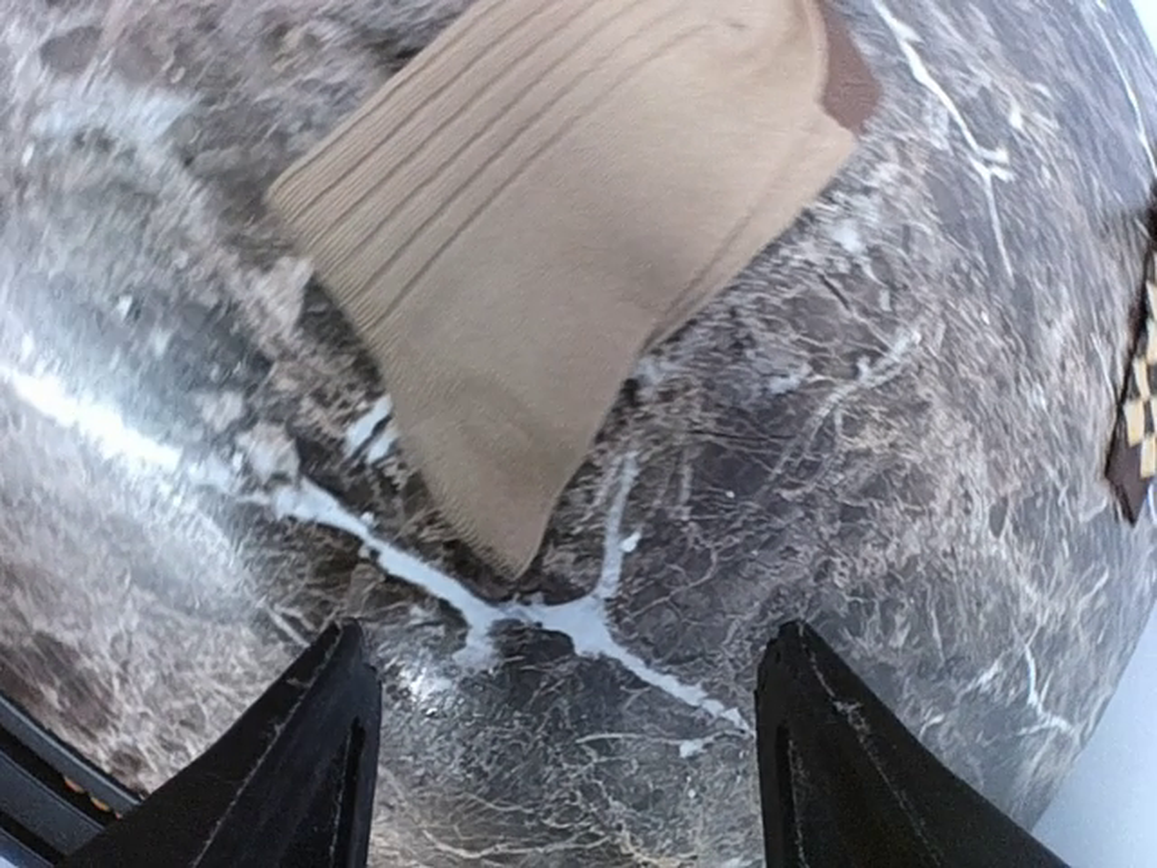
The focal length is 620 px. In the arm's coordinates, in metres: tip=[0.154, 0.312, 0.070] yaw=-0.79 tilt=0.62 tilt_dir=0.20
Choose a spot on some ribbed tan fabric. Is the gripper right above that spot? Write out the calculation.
Ribbed tan fabric: at (568, 172)
Going straight down, the gripper lands at: (471, 544)
Offset right in the picture ~ 0.023 m
Offset up in the picture ~ 0.086 m
Picture right, in the arm's axes = (cos(yaw), sin(yaw)) = (cos(-0.79), sin(-0.79)) = (0.704, -0.710)
Picture up, in the arm's axes = (-sin(yaw), cos(yaw)) = (0.710, 0.704)
Move = offset right * picture right + offset up * picture up = 0.023 * (0.704, -0.710) + 0.086 * (0.710, 0.704) = (0.077, 0.044) m
Target = tip + move = (0.154, 0.312) + (0.077, 0.044) = (0.231, 0.356) m
Length of the move = sqrt(0.077**2 + 0.044**2) = 0.089 m
Lined up (within 0.02 m)? 0.089 >= 0.02, so no
